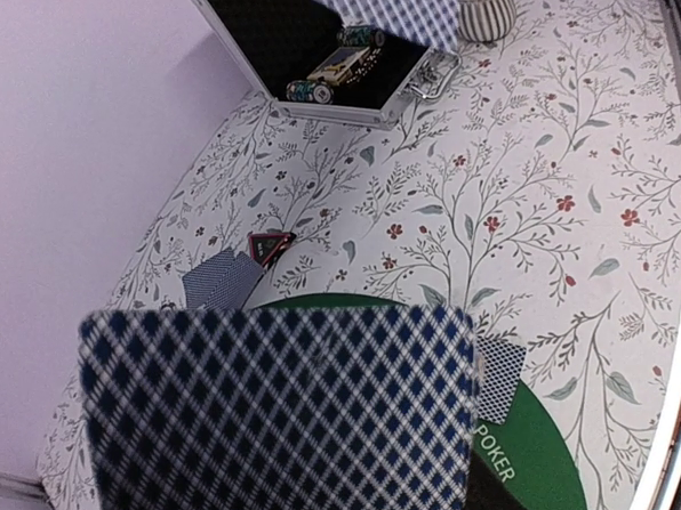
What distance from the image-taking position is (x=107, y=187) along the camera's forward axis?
1.733ft

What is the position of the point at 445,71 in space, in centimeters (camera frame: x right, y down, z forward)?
(14.2, -25.0, 47.6)

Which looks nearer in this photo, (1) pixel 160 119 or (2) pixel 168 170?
(1) pixel 160 119

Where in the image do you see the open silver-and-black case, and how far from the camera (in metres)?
(326, 50), 0.582 metres

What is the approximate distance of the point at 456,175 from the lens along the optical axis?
383mm

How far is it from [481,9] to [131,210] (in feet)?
1.981

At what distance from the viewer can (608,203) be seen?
29.3 centimetres

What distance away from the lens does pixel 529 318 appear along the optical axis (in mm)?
282

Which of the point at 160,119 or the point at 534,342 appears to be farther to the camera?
the point at 160,119

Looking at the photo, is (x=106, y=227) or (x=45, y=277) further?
(x=106, y=227)

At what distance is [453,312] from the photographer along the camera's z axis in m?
0.064

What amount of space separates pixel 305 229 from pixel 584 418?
335 mm

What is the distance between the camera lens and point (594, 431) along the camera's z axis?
0.714ft

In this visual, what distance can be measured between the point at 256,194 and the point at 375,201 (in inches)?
7.09

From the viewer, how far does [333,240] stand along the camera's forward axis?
0.412 metres

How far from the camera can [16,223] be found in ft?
1.376

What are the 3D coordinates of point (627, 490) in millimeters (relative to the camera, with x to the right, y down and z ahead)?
(198, 164, 184)

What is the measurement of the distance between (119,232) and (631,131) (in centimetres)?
71.0
